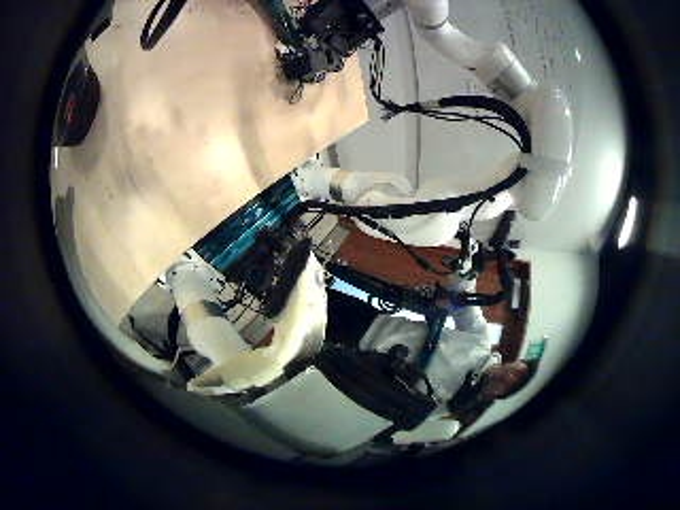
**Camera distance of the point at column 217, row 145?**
~0.252 meters

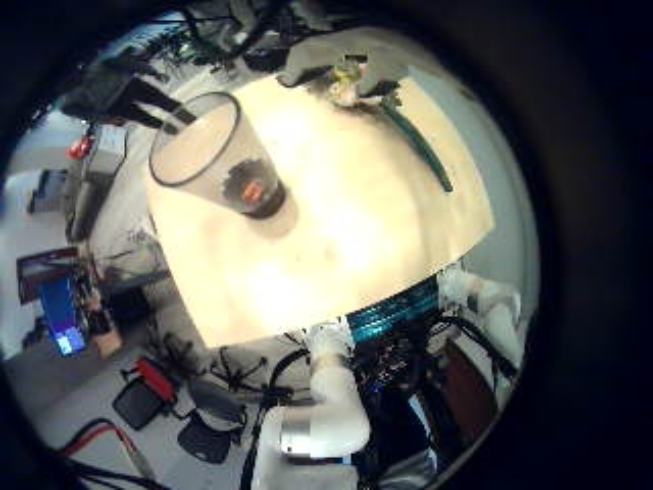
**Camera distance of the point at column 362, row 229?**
~0.303 meters

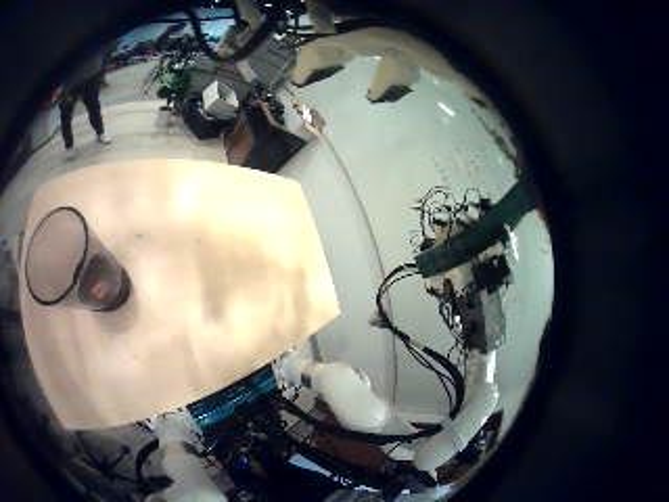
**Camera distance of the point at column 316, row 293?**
~0.691 meters

